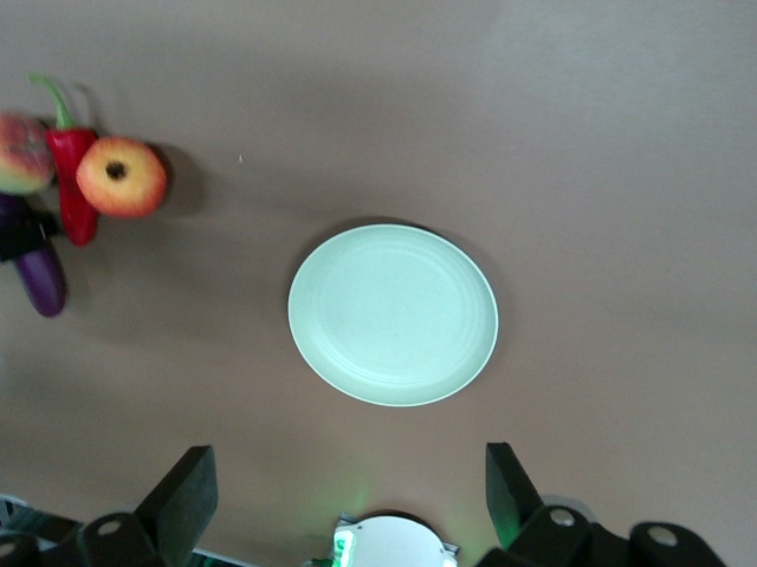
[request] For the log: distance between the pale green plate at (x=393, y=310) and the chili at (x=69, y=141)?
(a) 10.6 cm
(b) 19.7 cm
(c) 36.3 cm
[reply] (c)
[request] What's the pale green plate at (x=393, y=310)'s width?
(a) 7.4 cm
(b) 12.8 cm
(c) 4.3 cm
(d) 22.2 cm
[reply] (d)
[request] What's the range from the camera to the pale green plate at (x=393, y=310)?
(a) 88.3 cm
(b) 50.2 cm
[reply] (b)
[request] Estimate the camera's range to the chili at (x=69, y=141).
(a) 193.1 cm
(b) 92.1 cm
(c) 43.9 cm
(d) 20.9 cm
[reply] (c)
